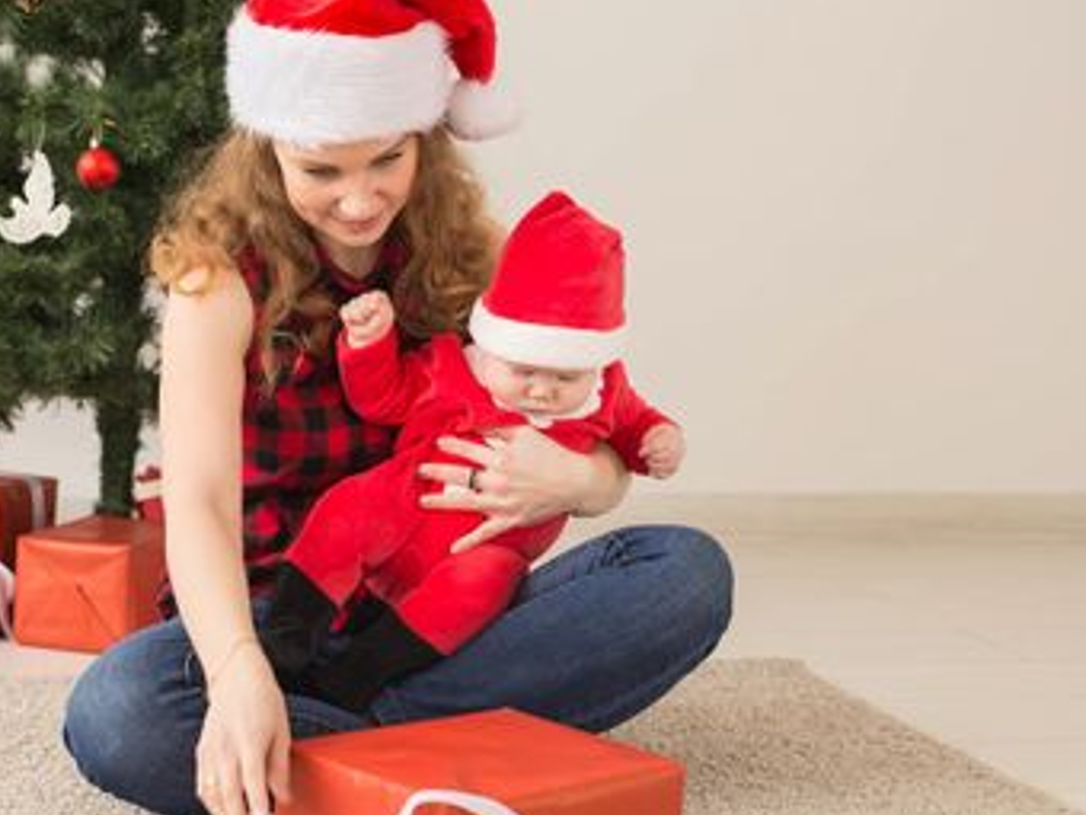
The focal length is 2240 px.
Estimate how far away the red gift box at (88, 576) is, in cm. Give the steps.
Opposite edges: (14, 582), (165, 582)
Physical size ~ 16.6 cm
Apparent size = 165 - 14 = 151 px
Distance from the camera = focal length * physical size / apparent size = 2240 * 16.6 / 151 = 246.3 cm
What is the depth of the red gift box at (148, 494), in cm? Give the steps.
Opposite edges: (152, 464), (156, 524)
Physical size ~ 6.9 cm
Apparent size = sqrt((156 - 152)**2 + (524 - 464)**2) = 60 px
Distance from the camera = focal length * physical size / apparent size = 2240 * 6.9 / 60 = 257.6 cm
